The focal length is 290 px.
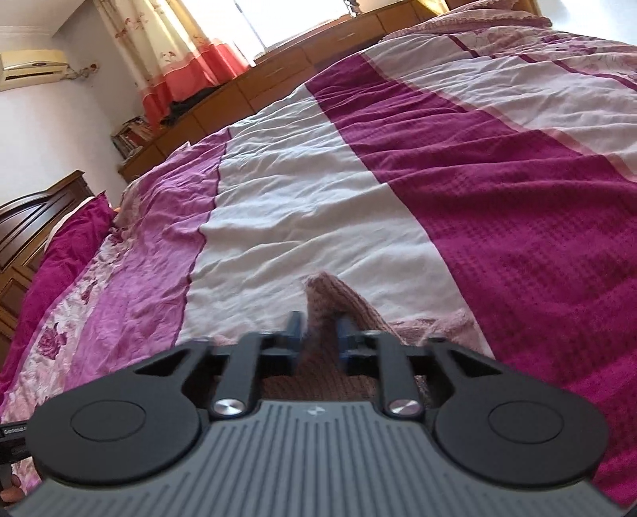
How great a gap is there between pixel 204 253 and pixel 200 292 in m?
0.09

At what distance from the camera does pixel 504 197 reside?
200mm

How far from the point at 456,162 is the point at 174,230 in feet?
1.80

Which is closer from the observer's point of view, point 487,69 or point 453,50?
point 487,69

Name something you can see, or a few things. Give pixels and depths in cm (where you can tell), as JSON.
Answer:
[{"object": "dark wooden headboard", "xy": [32, 223]}, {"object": "sweater", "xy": [331, 294], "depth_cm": 12.9}]

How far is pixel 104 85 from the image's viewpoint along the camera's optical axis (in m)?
1.88

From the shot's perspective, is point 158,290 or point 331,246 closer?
point 331,246

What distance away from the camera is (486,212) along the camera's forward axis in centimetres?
21.0

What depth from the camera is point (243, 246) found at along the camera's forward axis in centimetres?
38.2

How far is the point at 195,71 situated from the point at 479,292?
8.017 feet

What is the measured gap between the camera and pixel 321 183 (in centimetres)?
39.7

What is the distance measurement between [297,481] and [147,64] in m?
2.69

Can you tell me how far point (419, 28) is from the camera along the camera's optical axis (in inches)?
24.98

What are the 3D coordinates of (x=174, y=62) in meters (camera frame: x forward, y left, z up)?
(1.803, 1.131, 1.457)

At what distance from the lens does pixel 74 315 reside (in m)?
0.64

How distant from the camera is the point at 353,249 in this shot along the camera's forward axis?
0.867 feet

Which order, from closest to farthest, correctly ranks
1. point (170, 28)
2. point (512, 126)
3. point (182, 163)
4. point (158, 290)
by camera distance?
point (512, 126) → point (158, 290) → point (182, 163) → point (170, 28)

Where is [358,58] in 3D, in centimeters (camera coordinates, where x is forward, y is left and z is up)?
(69.3, -11.0, 52.0)
